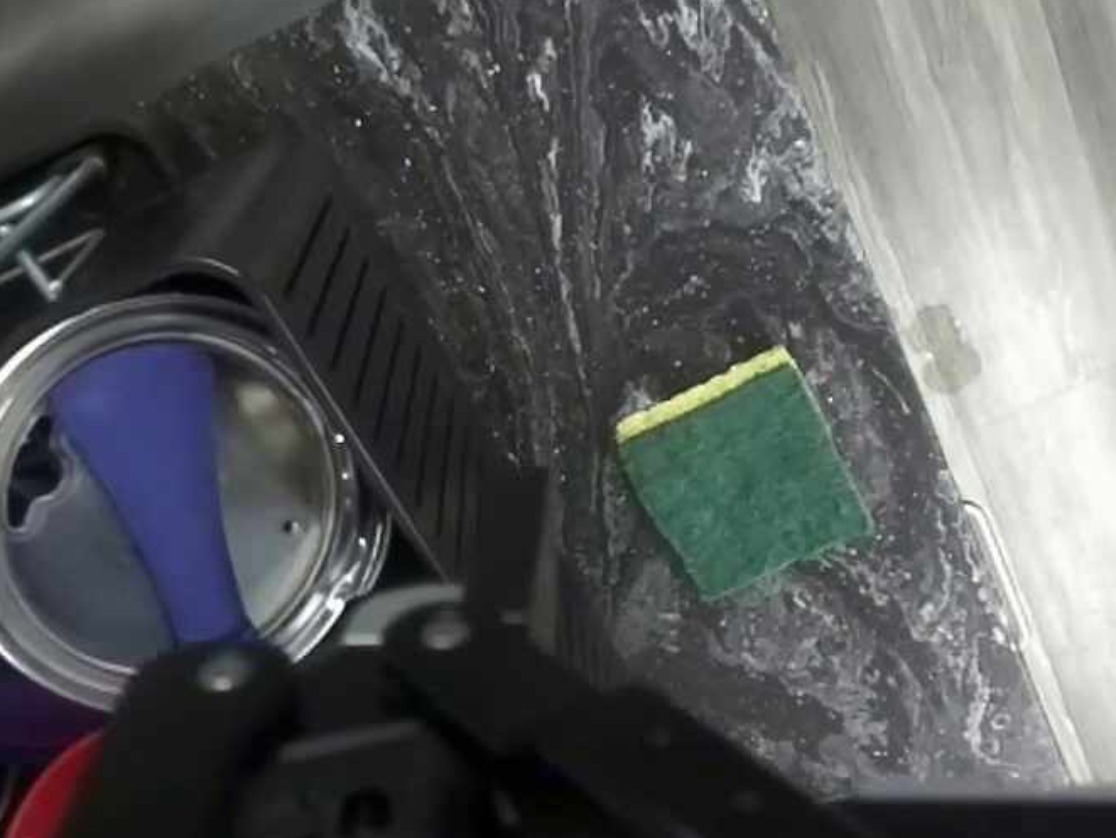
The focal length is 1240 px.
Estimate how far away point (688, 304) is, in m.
0.442
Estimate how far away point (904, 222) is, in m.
1.389
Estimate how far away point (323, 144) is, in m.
0.406
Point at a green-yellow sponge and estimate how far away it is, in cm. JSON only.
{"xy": [747, 478], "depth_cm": 45.8}
